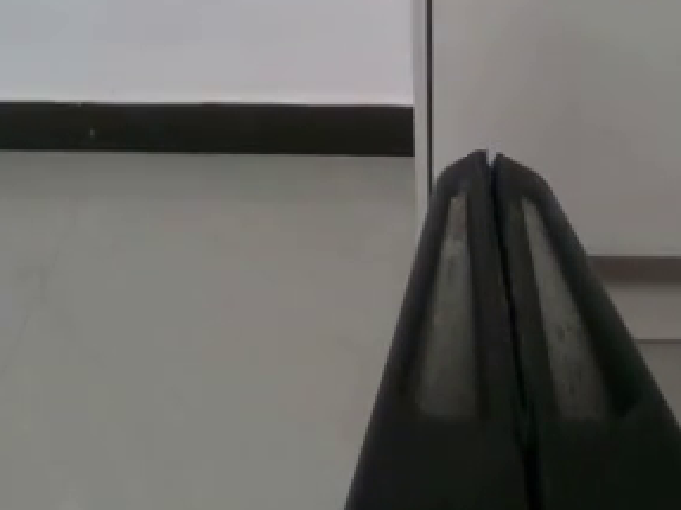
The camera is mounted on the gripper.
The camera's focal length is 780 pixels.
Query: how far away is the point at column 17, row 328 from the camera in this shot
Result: approx. 69.6 centimeters
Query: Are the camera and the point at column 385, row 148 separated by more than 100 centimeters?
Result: no
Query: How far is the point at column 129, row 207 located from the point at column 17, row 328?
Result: approx. 14.4 centimeters
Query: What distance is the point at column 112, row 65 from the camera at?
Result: approx. 73.0 centimeters
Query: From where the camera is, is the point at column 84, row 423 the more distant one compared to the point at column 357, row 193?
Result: no
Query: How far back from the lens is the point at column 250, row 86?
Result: approx. 73.5 centimeters
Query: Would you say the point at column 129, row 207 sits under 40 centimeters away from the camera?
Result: no
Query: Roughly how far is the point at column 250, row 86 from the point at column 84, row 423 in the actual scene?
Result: approx. 32.6 centimeters
